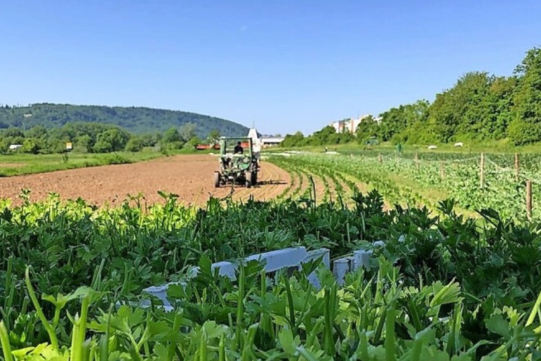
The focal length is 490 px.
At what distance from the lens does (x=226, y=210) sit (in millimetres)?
2766

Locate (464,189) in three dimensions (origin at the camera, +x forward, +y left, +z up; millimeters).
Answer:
(18272, -7183, -330)

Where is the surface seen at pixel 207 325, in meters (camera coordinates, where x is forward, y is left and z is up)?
(0.77, 0.10, -0.23)

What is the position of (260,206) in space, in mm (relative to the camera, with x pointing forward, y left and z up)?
(2848, 58, -154)

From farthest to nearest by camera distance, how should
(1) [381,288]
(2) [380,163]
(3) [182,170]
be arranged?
(3) [182,170]
(2) [380,163]
(1) [381,288]

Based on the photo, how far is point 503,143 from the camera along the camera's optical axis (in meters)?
67.4

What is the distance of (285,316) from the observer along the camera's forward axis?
0.87 metres

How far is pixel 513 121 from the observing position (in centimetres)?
6927

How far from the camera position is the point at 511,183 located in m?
16.1

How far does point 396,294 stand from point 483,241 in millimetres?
1129

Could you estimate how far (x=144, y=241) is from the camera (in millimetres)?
1814

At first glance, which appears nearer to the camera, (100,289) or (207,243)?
(100,289)

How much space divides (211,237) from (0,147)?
84678mm

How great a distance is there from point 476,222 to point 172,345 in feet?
5.45

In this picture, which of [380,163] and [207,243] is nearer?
[207,243]

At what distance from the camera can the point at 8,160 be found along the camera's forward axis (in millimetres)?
71775

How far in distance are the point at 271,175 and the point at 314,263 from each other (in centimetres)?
3369

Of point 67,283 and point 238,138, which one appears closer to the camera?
point 67,283

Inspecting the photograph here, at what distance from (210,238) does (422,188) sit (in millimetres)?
21790

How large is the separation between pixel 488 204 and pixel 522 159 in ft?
106

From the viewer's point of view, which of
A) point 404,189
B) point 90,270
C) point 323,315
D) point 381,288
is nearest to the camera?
point 323,315

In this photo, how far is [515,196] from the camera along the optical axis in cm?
1415

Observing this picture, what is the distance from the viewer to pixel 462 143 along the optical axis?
78.1 m
